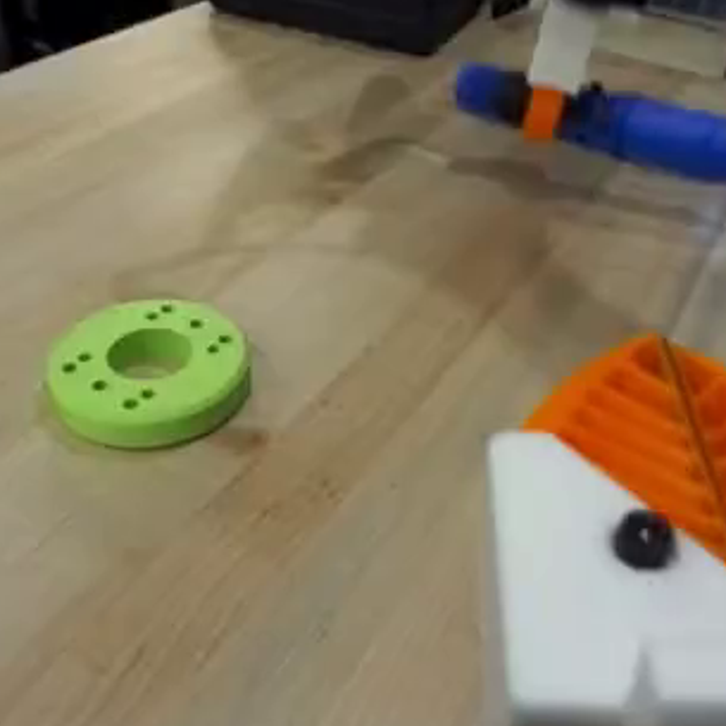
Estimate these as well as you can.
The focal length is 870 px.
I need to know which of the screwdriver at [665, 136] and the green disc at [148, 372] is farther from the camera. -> Checking the screwdriver at [665, 136] against the green disc at [148, 372], the farther from the camera turns out to be the screwdriver.
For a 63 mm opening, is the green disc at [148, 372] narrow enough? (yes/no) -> No.
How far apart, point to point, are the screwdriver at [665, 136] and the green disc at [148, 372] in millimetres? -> In the real scene, the screwdriver at [665, 136] and the green disc at [148, 372] are separated by 308 mm, point to point.
